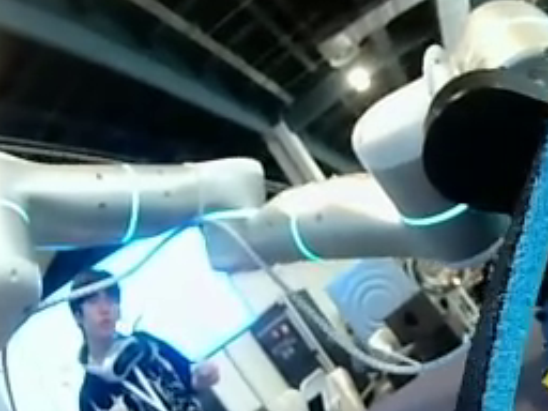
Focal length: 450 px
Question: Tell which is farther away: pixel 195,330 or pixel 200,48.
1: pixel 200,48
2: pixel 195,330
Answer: 1

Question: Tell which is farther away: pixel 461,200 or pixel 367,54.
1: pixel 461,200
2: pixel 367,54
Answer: 2

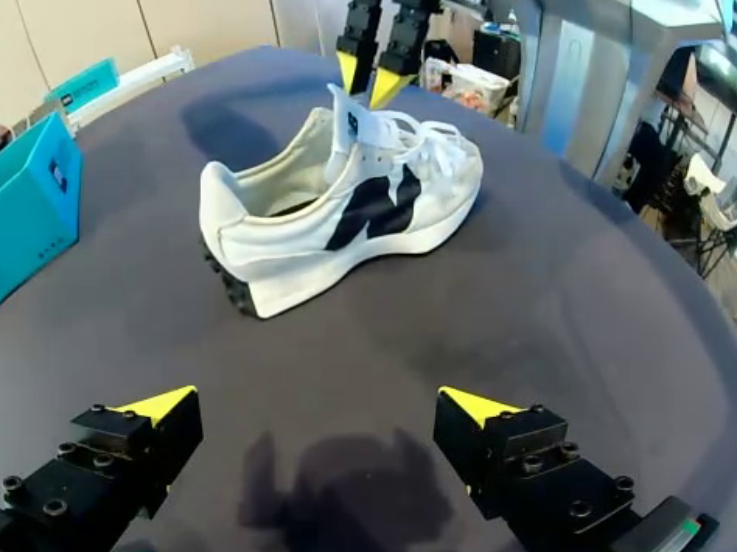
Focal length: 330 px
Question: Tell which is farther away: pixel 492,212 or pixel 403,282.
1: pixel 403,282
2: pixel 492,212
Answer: 2

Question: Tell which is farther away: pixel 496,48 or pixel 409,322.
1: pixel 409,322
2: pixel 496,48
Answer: 2

